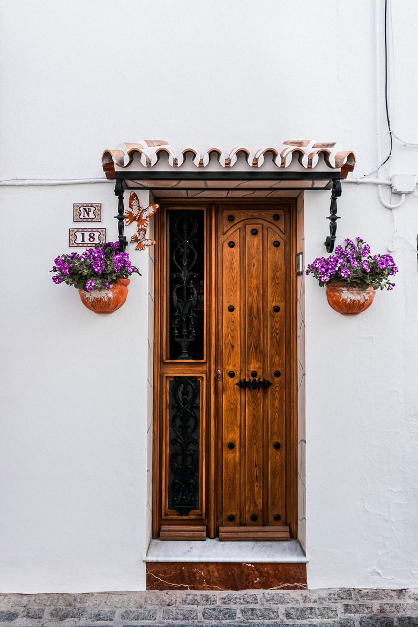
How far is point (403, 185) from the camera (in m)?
2.88
